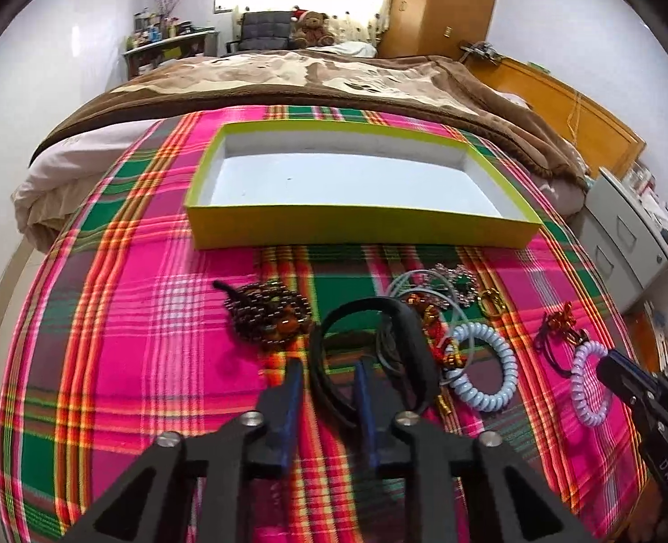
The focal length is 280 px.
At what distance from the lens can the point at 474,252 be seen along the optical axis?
203 mm

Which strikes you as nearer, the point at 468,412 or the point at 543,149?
the point at 468,412

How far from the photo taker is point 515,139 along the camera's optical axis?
564mm

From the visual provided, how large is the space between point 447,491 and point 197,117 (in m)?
0.45

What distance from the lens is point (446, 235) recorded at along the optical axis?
19.0 cm

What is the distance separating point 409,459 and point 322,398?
0.06 metres

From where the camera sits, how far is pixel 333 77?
0.87 metres

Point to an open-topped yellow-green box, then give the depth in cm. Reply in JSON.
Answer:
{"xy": [355, 232], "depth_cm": 17.5}

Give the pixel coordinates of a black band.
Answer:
(377, 304)

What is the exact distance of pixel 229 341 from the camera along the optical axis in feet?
0.43

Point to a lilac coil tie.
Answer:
(584,389)

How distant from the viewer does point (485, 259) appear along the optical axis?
200 mm

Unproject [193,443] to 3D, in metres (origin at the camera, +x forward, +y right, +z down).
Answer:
(0.063, -0.042, 0.050)

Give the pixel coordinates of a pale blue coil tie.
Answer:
[489, 367]

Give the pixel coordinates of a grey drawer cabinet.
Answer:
(624, 235)

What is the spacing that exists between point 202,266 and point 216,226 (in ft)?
0.09

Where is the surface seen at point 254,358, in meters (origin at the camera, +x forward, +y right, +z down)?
(0.127, -0.039, 0.042)

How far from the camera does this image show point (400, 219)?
17.1cm

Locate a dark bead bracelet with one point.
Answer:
(268, 312)

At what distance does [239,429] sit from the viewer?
67 millimetres

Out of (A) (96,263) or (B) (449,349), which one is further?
(A) (96,263)

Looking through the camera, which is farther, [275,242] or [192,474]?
[275,242]

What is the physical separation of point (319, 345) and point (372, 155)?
22.5cm
